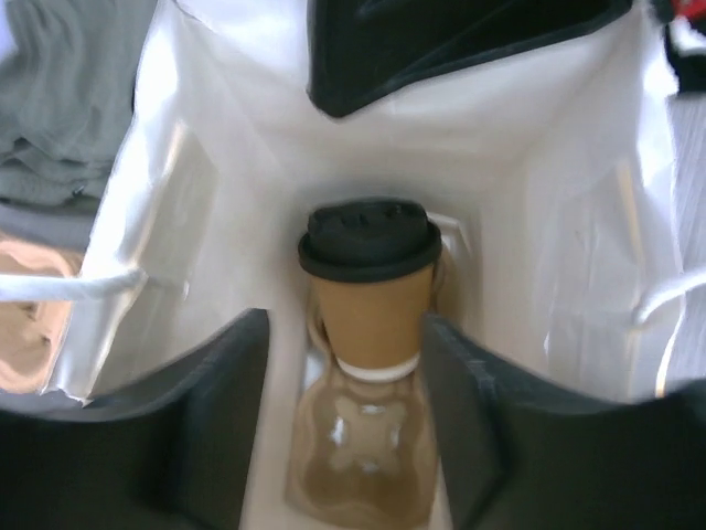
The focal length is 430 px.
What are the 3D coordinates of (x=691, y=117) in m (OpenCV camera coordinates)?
(0.257, -0.114, 0.327)

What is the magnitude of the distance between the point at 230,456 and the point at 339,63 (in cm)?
10.0

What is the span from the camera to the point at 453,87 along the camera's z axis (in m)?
0.148

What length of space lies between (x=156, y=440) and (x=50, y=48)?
1.722ft

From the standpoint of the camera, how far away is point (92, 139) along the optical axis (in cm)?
39.4

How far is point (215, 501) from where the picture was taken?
0.090 metres

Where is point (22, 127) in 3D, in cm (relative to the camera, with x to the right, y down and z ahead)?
(-32.5, -13.7, 42.0)

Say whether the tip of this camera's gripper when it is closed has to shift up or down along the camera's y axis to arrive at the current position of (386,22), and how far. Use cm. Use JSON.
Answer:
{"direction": "up", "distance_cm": 7.5}

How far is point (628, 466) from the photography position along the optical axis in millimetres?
45

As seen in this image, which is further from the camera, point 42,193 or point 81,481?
point 42,193

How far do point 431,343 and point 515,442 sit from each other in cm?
6.5

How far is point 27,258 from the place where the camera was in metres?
0.320

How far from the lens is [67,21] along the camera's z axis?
433 millimetres

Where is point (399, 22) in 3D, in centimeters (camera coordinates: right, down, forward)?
(1.1, -5.7, 10.0)

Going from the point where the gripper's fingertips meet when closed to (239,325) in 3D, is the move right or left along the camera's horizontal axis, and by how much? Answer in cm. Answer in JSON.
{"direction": "left", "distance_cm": 3.0}

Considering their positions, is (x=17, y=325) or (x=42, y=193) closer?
(x=17, y=325)

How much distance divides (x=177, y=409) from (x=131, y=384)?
0.067 ft

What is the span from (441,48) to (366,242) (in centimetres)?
10.9

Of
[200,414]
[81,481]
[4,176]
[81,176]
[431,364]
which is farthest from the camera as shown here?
[4,176]

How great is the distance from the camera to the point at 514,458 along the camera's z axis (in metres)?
0.067

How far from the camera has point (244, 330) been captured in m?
0.121

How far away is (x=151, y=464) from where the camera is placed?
0.061 meters

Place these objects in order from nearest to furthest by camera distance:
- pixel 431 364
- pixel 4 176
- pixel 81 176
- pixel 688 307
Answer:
pixel 431 364 < pixel 688 307 < pixel 81 176 < pixel 4 176

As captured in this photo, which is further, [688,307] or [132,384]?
[688,307]

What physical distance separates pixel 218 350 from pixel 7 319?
13.60 inches

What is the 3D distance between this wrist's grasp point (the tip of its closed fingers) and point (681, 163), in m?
0.322

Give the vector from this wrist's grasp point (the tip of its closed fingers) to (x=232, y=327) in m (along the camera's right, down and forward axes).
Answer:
(-0.032, -0.001, -0.025)
